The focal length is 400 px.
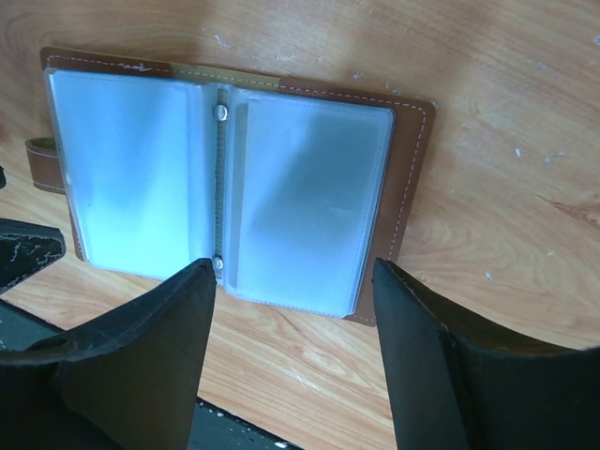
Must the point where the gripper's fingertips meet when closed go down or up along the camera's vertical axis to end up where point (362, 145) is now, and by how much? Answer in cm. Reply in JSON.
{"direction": "up", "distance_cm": 4.6}

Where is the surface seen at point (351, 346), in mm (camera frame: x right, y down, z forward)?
(26, 61, 204)

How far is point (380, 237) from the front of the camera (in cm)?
16.5

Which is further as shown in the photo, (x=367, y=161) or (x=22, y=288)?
(x=22, y=288)

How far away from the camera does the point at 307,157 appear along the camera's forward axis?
6.00 inches

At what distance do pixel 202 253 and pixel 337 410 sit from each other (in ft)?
0.397

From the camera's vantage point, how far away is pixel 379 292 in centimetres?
13.5

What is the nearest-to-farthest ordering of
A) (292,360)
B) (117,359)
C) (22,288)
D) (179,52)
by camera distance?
(117,359) < (179,52) < (292,360) < (22,288)

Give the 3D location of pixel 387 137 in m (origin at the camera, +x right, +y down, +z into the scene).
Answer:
(0.031, -0.031, 0.145)

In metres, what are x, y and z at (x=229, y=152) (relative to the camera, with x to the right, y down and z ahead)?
(-0.028, -0.029, 0.158)

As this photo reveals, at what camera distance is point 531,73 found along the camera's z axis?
13.4 centimetres

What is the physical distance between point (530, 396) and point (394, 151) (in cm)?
11.2

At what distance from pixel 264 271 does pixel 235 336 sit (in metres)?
0.059

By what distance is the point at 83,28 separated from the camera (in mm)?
158

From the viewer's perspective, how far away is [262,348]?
0.217 metres

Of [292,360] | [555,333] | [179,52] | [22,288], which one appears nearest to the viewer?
[179,52]

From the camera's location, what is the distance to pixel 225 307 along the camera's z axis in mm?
209

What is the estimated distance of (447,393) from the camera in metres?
0.075

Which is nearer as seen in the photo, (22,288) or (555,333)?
(555,333)

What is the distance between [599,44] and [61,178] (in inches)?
8.23

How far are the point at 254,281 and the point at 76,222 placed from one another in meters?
0.087

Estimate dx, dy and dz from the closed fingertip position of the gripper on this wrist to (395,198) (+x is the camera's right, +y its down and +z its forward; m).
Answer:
(0.046, -0.028, 0.008)

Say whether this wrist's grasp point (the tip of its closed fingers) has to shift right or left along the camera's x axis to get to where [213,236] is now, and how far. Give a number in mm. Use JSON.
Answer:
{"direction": "left", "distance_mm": 30}

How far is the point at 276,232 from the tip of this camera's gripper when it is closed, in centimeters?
2.4

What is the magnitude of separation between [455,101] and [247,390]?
18.9 cm

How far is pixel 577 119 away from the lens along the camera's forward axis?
0.137 metres

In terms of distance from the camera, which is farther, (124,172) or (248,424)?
(248,424)
